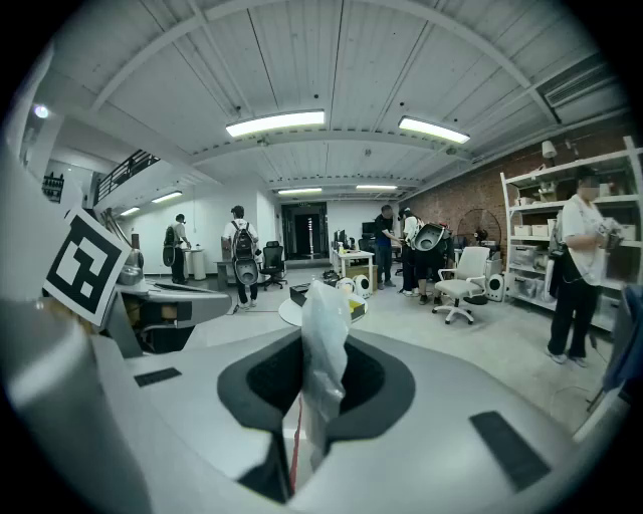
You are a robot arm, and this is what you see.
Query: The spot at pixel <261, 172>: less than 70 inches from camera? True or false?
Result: false
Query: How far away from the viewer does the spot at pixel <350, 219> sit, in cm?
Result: 497.0
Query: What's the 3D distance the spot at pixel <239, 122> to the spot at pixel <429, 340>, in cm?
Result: 299.8
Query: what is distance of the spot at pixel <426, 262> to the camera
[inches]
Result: 73.4
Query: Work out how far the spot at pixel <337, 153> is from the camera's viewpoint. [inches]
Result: 105.0
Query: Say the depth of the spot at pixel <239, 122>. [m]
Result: 1.213
